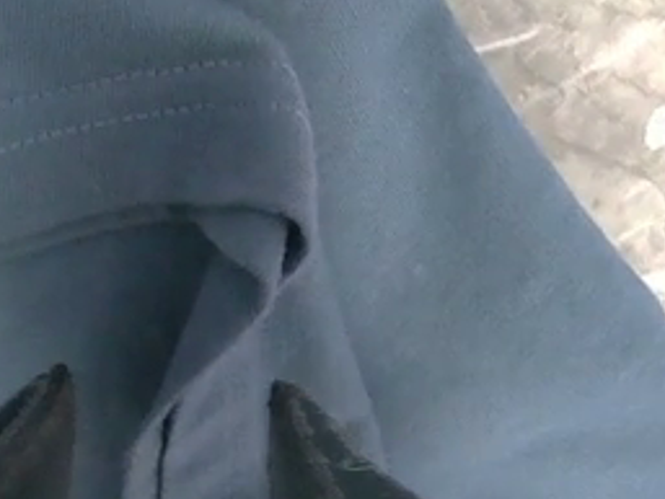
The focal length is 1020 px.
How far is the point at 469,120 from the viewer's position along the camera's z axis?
0.555ft

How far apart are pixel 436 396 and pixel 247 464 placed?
0.037 m

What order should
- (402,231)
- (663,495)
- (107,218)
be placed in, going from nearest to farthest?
(107,218)
(402,231)
(663,495)

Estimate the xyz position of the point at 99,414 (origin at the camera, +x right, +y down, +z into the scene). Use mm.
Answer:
(-39, 28, 166)

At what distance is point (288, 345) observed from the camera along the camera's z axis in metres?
0.172

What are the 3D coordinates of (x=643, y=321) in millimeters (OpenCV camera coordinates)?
(56, 13, 193)

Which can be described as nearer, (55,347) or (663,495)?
(55,347)

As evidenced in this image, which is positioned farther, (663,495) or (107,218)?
(663,495)

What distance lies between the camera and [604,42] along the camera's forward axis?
0.178 m

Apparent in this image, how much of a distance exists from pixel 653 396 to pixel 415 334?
0.053m

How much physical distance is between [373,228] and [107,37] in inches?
2.21

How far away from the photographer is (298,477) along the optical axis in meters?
0.108

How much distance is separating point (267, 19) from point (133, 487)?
0.264ft

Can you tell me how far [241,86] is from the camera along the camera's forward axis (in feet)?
0.483

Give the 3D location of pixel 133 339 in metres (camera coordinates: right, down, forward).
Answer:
(-0.033, 0.015, 0.162)

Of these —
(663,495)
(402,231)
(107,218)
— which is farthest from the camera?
(663,495)

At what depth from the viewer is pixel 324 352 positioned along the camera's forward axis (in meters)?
0.175

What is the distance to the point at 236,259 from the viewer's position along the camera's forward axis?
15.7 centimetres

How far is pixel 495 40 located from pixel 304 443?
0.276 ft

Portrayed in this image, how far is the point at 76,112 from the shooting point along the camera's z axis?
0.463 ft

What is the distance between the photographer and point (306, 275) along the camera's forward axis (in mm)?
169

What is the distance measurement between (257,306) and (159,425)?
0.088ft
